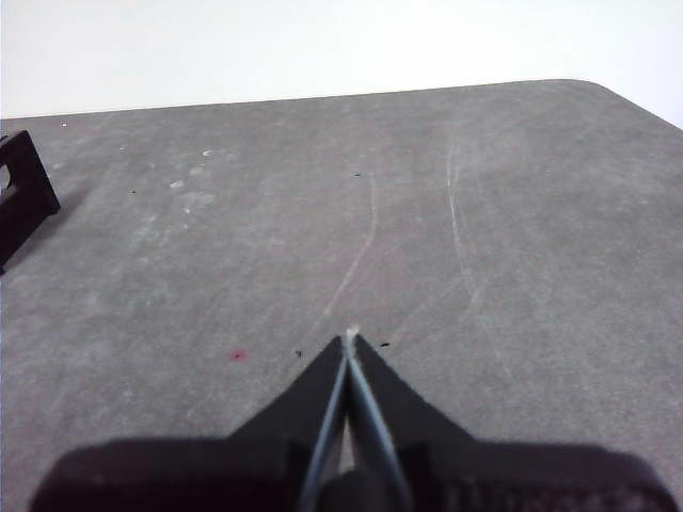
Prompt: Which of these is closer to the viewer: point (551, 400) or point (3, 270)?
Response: point (551, 400)

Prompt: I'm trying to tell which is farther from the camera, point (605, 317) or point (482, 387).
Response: point (605, 317)

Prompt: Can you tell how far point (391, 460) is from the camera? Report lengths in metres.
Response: around 0.077m

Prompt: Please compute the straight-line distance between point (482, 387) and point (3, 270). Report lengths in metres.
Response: around 0.370m

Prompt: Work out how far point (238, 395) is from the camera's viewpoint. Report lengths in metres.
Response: around 0.271m

